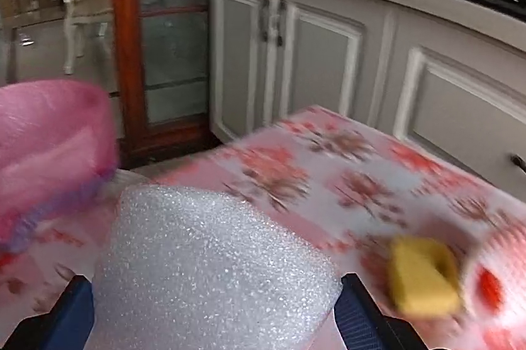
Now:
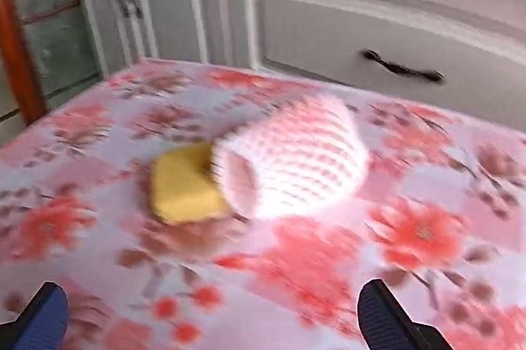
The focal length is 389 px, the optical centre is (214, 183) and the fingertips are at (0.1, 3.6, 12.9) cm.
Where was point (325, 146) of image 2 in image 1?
out of view
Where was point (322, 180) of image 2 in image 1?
out of view
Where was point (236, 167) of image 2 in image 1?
[485, 282]
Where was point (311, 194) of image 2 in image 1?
[523, 312]
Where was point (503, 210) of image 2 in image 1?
out of view
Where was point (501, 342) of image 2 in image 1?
out of view
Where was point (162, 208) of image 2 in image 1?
[409, 303]
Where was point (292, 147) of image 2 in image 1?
out of view
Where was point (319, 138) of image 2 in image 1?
out of view
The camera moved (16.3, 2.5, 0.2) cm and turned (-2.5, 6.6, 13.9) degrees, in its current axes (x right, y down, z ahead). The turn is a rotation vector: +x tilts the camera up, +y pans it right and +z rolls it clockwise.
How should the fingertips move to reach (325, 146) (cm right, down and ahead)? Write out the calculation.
Match in image 1: out of view, so can't triangulate
Estimated depth ≈ 23.9 cm
Right of the camera ≈ 7.1 cm
Down from the camera ≈ -2.4 cm
From the fingertips = (right, down, depth) − fingertips = (7.1, -2.4, 23.9) − (0.1, 3.6, 12.9) = (7.0, -6.0, 11.0) cm
Would closing now pinch that exact spot? no
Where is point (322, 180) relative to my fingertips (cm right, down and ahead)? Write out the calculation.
Match in image 1: out of view, so can't triangulate
Estimated depth ≈ 24.0 cm
Right of the camera = (x − centre x) × depth / focal length = (322 − 214) × 24.0 / 389 = 6.7 cm
Down from the camera = (y − centre y) × depth / focal length = (180 − 183) × 24.0 / 389 = -0.2 cm
From the fingertips = (right, down, depth) − fingertips = (6.7, -0.2, 24.0) − (0.1, 3.6, 12.9) = (6.6, -3.8, 11.1) cm
Would closing now pinch that exact spot? no
